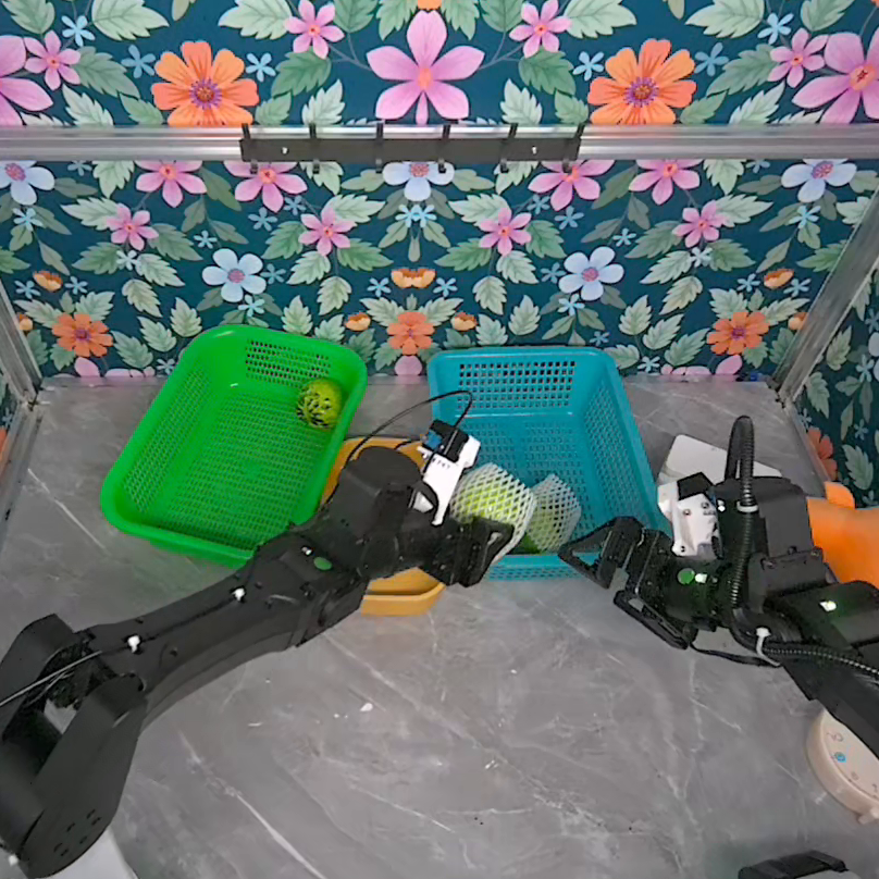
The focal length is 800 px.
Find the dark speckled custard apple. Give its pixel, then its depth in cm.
(318, 405), 111.1 cm
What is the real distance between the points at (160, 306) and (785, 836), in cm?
101.0
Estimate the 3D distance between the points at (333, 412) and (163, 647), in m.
0.627
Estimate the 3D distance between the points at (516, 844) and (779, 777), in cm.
30.0
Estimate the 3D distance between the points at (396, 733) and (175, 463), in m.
0.479
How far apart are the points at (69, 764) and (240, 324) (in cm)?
82.3
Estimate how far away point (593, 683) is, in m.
0.924
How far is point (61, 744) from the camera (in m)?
0.455
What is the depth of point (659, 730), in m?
0.893
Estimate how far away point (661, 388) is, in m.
1.232
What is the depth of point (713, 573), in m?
0.673
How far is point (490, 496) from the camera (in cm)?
80.8
